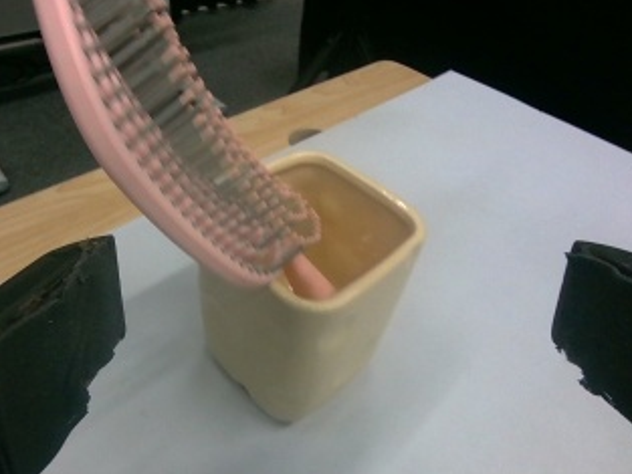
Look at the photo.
Question: between the surface at (279, 253) and the surface at (61, 374) which is further from camera
Answer: the surface at (279, 253)

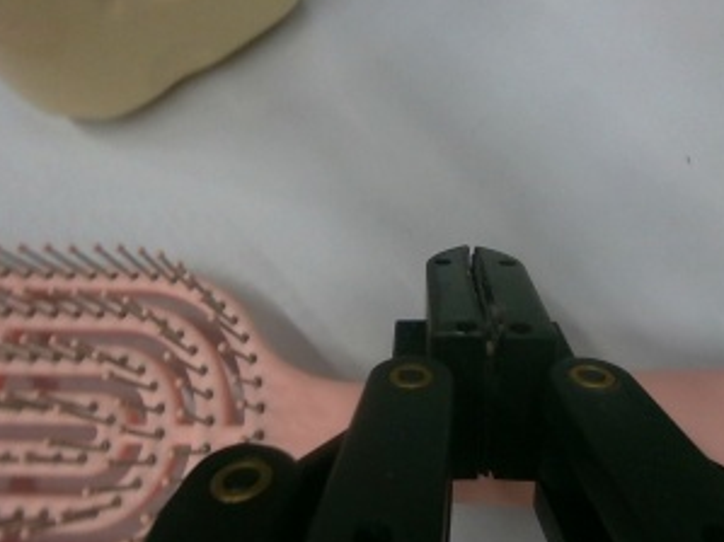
Question: between the surface at (417, 100) and the surface at (684, 298) which is further from camera
Answer: the surface at (417, 100)

